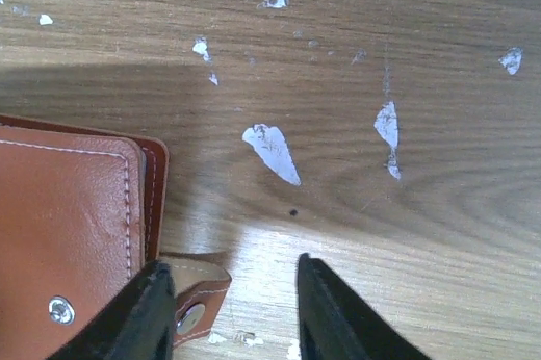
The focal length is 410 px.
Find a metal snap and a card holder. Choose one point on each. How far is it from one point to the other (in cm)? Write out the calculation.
Metal snap: pixel (194, 314), depth ≈ 12.2 cm
Card holder: pixel (48, 208), depth ≈ 10.8 cm
Difference in the image plane ≈ 5.1 cm
Depth difference = 12.2 - 10.8 = 1.4 cm
Distance = √(difference in the image plane² + depth difference²) = √(5.1² + 1.4²) = 5.3 cm
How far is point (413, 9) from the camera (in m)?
0.111
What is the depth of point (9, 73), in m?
0.130
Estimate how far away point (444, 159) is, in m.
0.118
